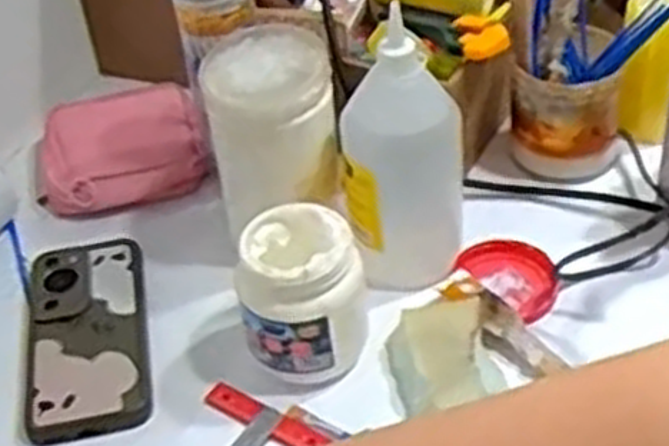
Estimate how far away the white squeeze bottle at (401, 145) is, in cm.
68.6
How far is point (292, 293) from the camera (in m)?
0.619
